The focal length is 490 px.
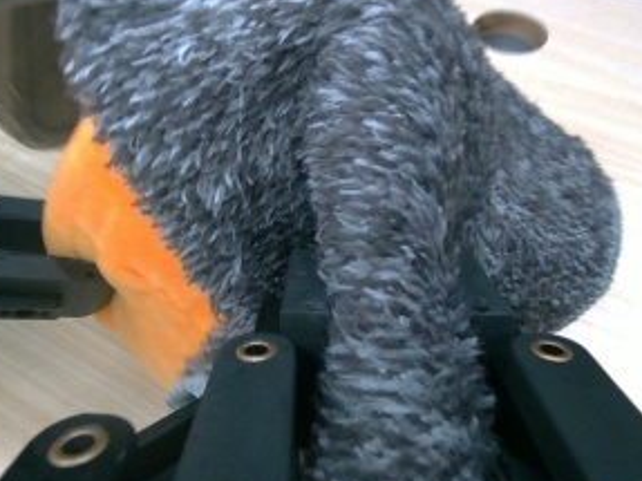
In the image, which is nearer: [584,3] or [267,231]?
[267,231]

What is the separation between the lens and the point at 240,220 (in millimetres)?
91

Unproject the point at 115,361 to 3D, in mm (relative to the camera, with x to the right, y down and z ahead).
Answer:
(-86, 51, 205)

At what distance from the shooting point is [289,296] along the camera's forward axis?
82 millimetres

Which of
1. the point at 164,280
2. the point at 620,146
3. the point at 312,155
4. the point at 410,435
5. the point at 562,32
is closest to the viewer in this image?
the point at 410,435

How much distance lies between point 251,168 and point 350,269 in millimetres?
27

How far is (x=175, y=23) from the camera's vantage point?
0.283 ft

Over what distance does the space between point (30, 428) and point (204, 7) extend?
181mm

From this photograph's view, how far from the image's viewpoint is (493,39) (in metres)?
0.330

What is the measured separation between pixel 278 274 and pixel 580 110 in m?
0.257

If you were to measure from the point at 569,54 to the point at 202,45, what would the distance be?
0.983 ft

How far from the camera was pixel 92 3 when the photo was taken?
0.278 ft

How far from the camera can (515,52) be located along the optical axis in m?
0.319

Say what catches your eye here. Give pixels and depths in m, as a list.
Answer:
- grey fuzzy fabric [397,197]: 0.078 m
- orange fleece [128,276]: 0.123 m

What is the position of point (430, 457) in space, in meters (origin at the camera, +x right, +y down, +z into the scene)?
(0.014, 0.028, 0.063)

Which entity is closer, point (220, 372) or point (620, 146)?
point (220, 372)

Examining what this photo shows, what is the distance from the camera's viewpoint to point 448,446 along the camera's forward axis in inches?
2.51

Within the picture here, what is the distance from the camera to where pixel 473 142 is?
95 millimetres
